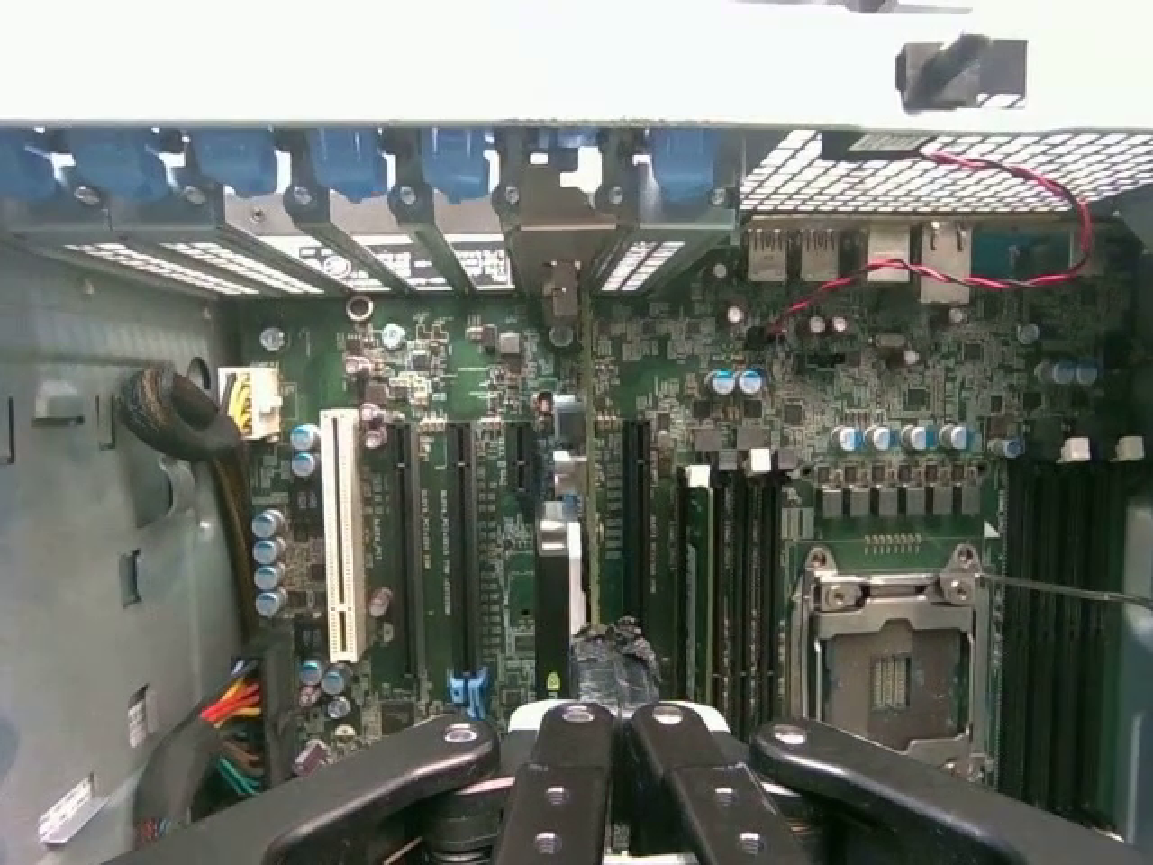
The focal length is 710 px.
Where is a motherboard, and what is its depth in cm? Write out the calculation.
Location: (779, 494)
Endpoints: (253, 501), (1091, 506)
Size in pixels = sqrt((1091 - 253)^2 + (506 - 501)^2) = 838 px
Real size ≈ 30.5 cm
Depth = focal length * real size / size in pixels = 710 * 30.5 / 838 = 25.8 cm
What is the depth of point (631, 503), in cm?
25.2
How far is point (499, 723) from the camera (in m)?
0.258
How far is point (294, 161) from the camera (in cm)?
13.5
